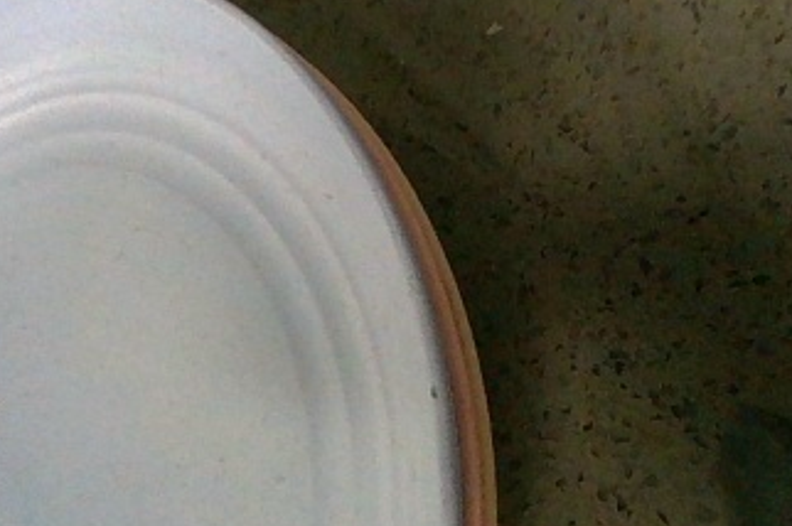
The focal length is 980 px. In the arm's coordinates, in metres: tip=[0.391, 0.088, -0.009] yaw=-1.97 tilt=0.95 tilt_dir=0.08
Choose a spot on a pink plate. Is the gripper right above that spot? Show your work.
Pink plate: at (458, 423)
Going straight down, the gripper lands at: (577, 462)
Error right in the picture ~ -0.008 m
Error up in the picture ~ 0.005 m
Picture right, in the arm's axes = (cos(yaw), sin(yaw)) = (cos(-1.97), sin(-1.97)) = (-0.389, -0.921)
Picture up, in the arm's axes = (-sin(yaw), cos(yaw)) = (0.921, -0.389)
Move = error right * picture right + error up * picture up = -0.008 * (-0.389, -0.921) + 0.005 * (0.921, -0.389) = (0.008, 0.005) m
New position = tip + move = (0.391, 0.088) + (0.008, 0.005) = (0.399, 0.093) m
Length of the move = sqrt(0.008**2 + 0.005**2) = 0.009 m
Lined up (within 0.02 m)? 0.009 < 0.02, so yes
